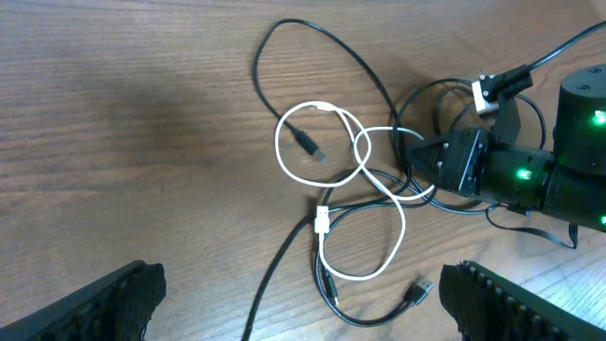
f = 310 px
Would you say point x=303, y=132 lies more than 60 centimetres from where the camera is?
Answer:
no
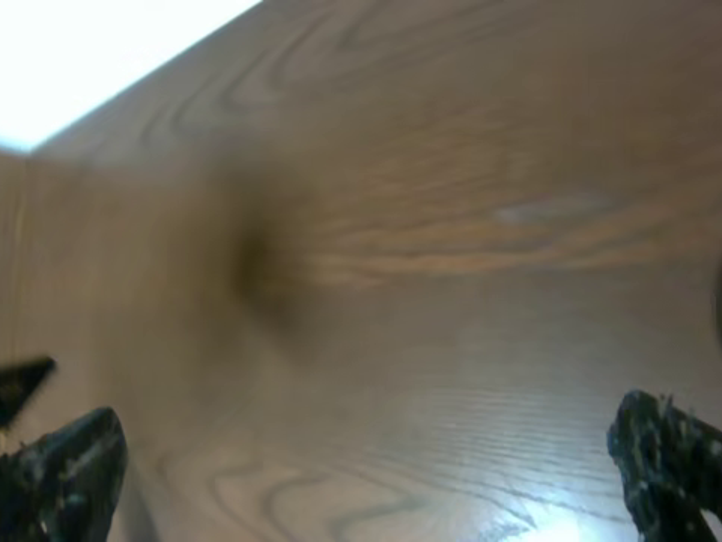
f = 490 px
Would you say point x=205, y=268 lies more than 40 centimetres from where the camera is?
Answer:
yes
